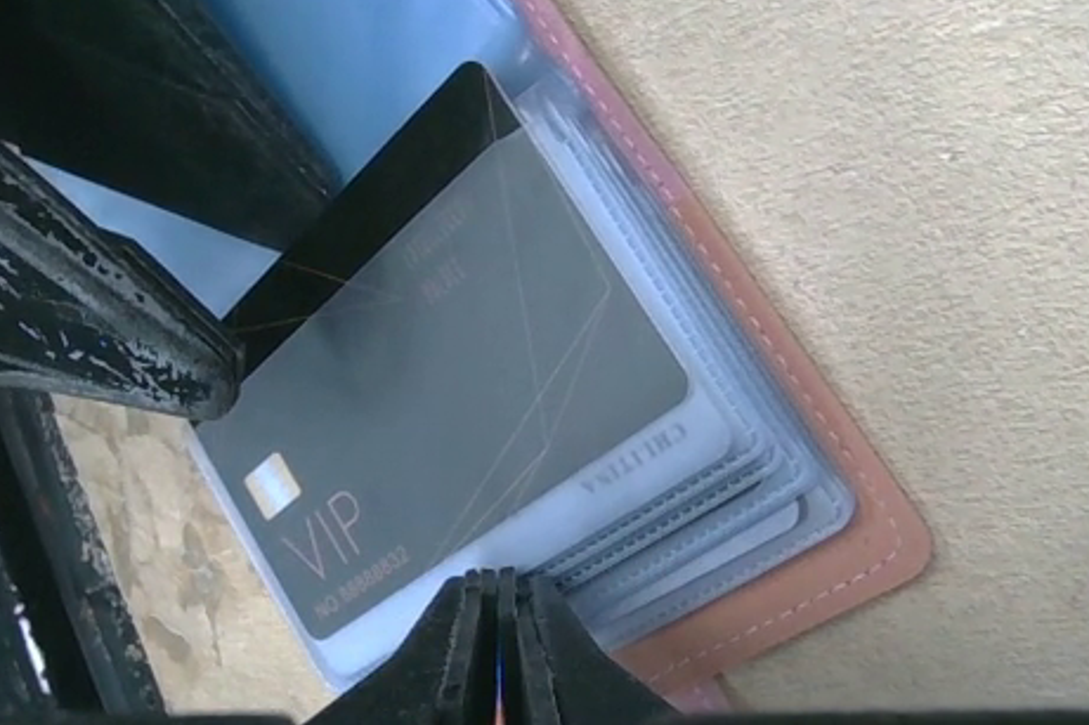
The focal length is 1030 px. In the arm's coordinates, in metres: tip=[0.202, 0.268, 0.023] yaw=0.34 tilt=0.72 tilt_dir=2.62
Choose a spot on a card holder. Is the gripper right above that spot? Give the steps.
Card holder: pixel (811, 586)
Going straight down, the gripper lands at: (561, 571)
Gap right in the picture ≈ 0.040 m
Gap up in the picture ≈ 0.006 m
Picture right, in the arm's axes = (cos(yaw), sin(yaw)) = (cos(0.34), sin(0.34)) = (0.943, 0.333)
Picture up, in the arm's axes = (-sin(yaw), cos(yaw)) = (-0.333, 0.943)
Move = gap right · picture right + gap up · picture up = 0.040 · (0.943, 0.333) + 0.006 · (-0.333, 0.943) = (0.036, 0.019) m
Goal = tip + move = (0.202, 0.268) + (0.036, 0.019) = (0.238, 0.287) m
Length of the move = √(0.036² + 0.019²) = 0.041 m
Lined up (within 0.02 m)? 0.041 ≥ 0.02, so no
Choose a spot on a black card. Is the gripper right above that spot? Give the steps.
Black card: pixel (478, 367)
Going straight down, the gripper lands at: (561, 571)
Gap right in the picture ≈ -0.005 m
Gap up in the picture ≈ 0.036 m
Picture right, in the arm's axes = (cos(yaw), sin(yaw)) = (cos(0.34), sin(0.34)) = (0.943, 0.333)
Picture up, in the arm's axes = (-sin(yaw), cos(yaw)) = (-0.333, 0.943)
Move = gap right · picture right + gap up · picture up = -0.005 · (0.943, 0.333) + 0.036 · (-0.333, 0.943) = (-0.017, 0.032) m
Goal = tip + move = (0.202, 0.268) + (-0.017, 0.032) = (0.185, 0.300) m
Length of the move = √((-0.017)² + 0.032²) = 0.036 m
Lined up (within 0.02 m)? 0.036 ≥ 0.02, so no
